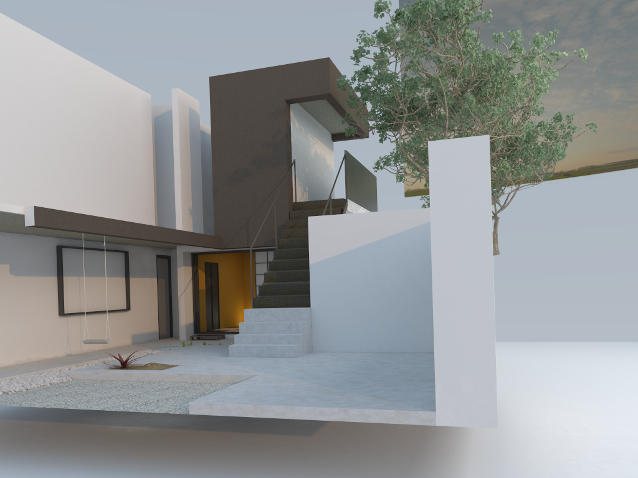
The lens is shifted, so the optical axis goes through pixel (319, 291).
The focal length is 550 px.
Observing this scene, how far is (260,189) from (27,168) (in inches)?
172

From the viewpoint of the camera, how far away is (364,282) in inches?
348

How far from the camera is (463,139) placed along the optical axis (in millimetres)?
4464

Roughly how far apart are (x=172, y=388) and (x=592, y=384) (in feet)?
23.1

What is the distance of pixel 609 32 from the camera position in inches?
744

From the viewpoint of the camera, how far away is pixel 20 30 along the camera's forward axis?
30.9 ft

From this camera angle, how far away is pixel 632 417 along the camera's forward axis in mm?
7133

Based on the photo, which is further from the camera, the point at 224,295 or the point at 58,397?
the point at 224,295

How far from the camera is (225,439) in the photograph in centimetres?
672

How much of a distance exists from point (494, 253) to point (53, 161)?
12.1m

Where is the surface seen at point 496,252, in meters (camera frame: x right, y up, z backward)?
(5.31, 1.16, -16.49)

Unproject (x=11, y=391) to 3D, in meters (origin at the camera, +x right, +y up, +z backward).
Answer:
(-3.76, -1.24, -6.73)

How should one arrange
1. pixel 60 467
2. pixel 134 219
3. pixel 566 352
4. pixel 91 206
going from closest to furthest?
1. pixel 60 467
2. pixel 91 206
3. pixel 134 219
4. pixel 566 352

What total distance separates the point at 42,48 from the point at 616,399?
1128cm

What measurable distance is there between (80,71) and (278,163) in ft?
13.8

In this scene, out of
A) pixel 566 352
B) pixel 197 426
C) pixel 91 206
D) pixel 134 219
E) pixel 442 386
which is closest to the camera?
pixel 442 386

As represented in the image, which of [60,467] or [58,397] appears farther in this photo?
[58,397]

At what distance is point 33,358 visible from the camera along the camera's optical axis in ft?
31.1

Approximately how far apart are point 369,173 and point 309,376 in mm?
8333

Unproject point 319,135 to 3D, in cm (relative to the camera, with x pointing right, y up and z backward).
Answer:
(1, 389, -1373)

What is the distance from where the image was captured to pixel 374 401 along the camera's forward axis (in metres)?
5.07

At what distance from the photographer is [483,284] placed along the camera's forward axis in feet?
14.5

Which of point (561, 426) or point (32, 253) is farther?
point (32, 253)
